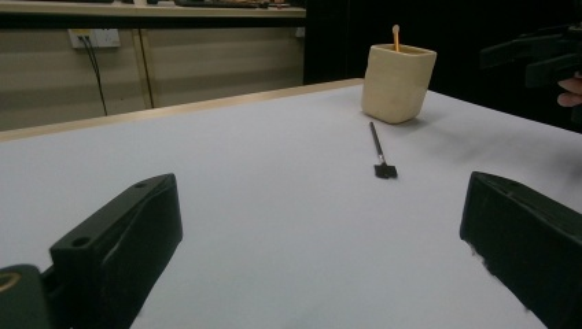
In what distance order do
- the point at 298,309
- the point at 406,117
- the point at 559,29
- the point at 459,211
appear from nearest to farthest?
the point at 298,309, the point at 459,211, the point at 559,29, the point at 406,117

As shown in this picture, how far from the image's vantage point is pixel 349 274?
0.721 ft

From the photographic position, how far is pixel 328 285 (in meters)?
0.21

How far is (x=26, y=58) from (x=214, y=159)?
3.965 ft

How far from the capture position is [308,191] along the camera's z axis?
309mm

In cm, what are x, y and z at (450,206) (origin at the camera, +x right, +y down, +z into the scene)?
(16.3, 4.2, 30.3)

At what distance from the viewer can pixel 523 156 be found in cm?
41.4

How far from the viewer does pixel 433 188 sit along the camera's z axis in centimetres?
32.9

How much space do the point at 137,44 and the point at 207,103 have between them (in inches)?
38.81

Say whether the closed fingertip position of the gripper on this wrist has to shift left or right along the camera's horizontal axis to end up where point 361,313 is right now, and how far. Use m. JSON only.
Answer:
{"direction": "right", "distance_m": 0.036}

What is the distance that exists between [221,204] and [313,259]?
0.10 metres

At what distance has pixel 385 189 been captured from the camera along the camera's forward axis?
0.32 meters

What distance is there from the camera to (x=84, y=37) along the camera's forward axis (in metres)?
1.16

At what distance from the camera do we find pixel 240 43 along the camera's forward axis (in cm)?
160.9

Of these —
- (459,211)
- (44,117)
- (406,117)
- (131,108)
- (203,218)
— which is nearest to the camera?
(203,218)

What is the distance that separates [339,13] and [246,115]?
115.4cm

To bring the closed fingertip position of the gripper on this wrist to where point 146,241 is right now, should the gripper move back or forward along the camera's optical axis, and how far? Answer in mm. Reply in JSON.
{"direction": "back", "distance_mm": 44}

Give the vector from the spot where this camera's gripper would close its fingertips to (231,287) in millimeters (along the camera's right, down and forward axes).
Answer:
(-51, 76, 90)

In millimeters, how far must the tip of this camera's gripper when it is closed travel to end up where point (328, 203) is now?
184

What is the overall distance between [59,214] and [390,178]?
325 millimetres

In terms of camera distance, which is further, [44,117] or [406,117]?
[44,117]

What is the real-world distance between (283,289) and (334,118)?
33.5 centimetres

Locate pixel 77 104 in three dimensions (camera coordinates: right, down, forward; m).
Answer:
(-0.898, -0.254, 1.241)

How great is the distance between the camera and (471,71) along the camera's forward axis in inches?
41.26

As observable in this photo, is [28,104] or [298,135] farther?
[28,104]

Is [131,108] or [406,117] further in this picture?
[131,108]

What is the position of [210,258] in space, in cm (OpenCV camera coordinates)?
(-6.1, 7.0, 22.5)
